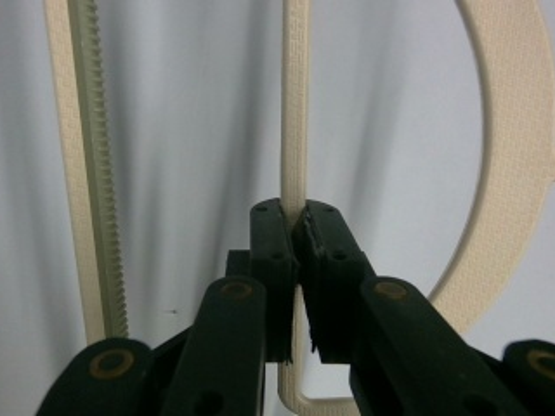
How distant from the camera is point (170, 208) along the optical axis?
0.143 metres

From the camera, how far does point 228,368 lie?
50mm

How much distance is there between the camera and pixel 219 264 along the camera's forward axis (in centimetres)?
15.7

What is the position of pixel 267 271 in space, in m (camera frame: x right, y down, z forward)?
(-0.002, 0.012, 0.074)

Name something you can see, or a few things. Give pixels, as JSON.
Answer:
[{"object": "hanger", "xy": [293, 104]}]

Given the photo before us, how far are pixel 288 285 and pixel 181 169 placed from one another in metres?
0.084

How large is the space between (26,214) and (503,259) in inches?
5.46

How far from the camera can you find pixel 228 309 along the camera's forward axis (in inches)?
2.46

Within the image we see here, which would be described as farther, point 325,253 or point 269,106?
point 269,106

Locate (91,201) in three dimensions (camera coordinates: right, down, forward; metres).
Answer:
(-0.043, -0.001, 0.086)

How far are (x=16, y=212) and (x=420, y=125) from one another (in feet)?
0.603

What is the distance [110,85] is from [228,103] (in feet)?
0.143

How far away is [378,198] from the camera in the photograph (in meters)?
0.193

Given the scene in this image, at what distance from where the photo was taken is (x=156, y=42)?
0.430 ft

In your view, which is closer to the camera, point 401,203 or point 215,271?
point 215,271

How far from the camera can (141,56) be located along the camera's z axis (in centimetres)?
13.0

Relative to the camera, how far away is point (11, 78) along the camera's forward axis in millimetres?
113

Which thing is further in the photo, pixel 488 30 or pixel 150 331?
pixel 150 331
